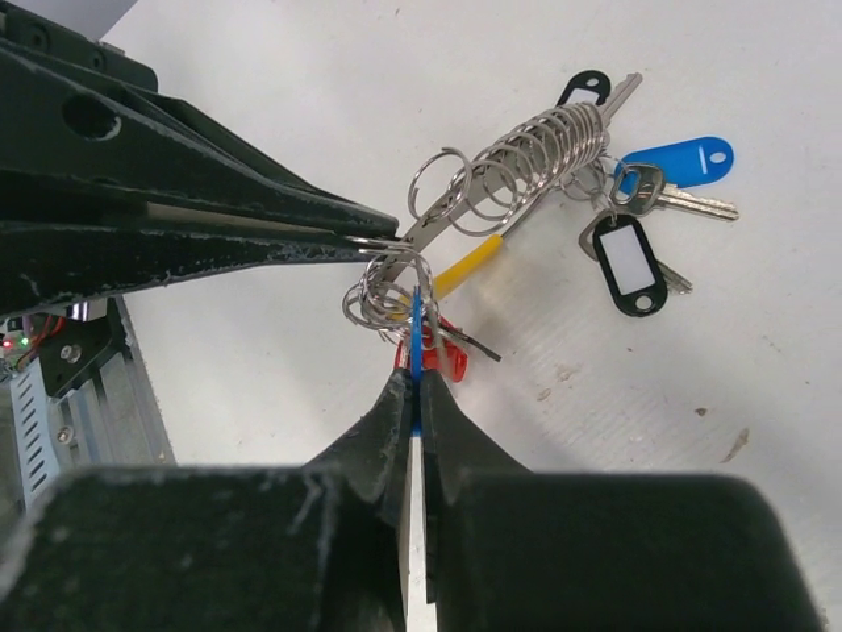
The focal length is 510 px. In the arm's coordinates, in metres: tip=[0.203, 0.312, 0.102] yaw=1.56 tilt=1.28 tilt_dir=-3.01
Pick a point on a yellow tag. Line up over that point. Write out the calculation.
Yellow tag: at (461, 270)
Where the gripper would land: (502, 425)
Error right in the image ≈ -0.011 m
Error up in the image ≈ 0.068 m
Image right, in the arm's axes = (cos(yaw), sin(yaw)) = (cos(1.56), sin(1.56)) = (0.011, 1.000)
Image up, in the arm's axes = (-sin(yaw), cos(yaw)) = (-1.000, 0.011)
Move = error right × image right + error up × image up = -0.011 × (0.011, 1.000) + 0.068 × (-1.000, 0.011) = (-0.068, -0.010) m
New position = tip + move = (0.203, 0.312) + (-0.068, -0.010) = (0.135, 0.302) m
Length of the move = √((-0.068)² + (-0.010)²) = 0.069 m
Lined up before the move (within 0.02 m)? 0.069 ≥ 0.02, so no
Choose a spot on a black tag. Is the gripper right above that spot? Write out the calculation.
Black tag: at (625, 263)
Where the gripper would land: (502, 425)
Error right in the image ≈ 0.059 m
Error up in the image ≈ 0.066 m
Image right, in the arm's axes = (cos(yaw), sin(yaw)) = (cos(1.56), sin(1.56)) = (0.011, 1.000)
Image up, in the arm's axes = (-sin(yaw), cos(yaw)) = (-1.000, 0.011)
Move = error right × image right + error up × image up = 0.059 × (0.011, 1.000) + 0.066 × (-1.000, 0.011) = (-0.065, 0.060) m
New position = tip + move = (0.203, 0.312) + (-0.065, 0.060) = (0.138, 0.372) m
Length of the move = √((-0.065)² + 0.060²) = 0.088 m
Lined up (within 0.02 m)? 0.088 ≥ 0.02, so no
